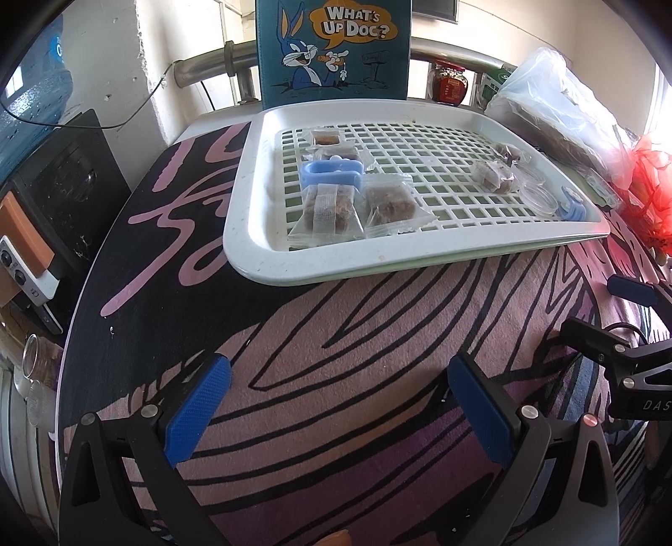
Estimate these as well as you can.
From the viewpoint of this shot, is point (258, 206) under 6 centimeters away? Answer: no
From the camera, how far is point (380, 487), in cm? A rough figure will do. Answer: 8 centimeters
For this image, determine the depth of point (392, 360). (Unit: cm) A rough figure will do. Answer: 11 centimeters
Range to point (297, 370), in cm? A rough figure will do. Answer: 11 centimeters
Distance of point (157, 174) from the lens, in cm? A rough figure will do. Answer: 23 centimeters
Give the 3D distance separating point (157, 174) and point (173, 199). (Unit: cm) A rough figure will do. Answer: 9 centimeters
